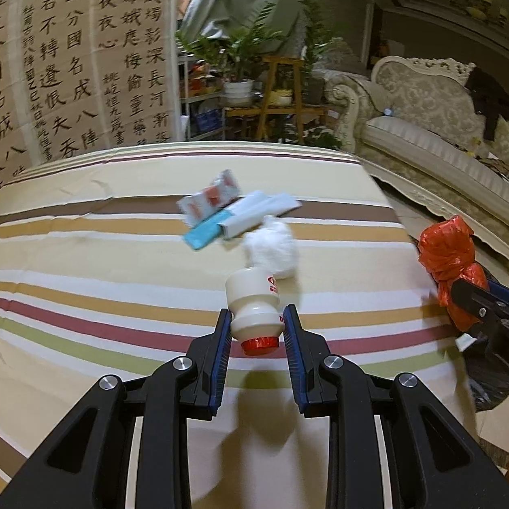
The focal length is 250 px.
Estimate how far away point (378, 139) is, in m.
1.282
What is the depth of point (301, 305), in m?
0.174
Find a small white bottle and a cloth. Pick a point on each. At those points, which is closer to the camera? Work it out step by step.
Small white bottle: pixel (252, 294), depth ≈ 11.2 cm
Cloth: pixel (75, 279), depth ≈ 17.6 cm
Comparison: 11.2 < 17.6
Closer: small white bottle
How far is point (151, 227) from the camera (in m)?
0.226
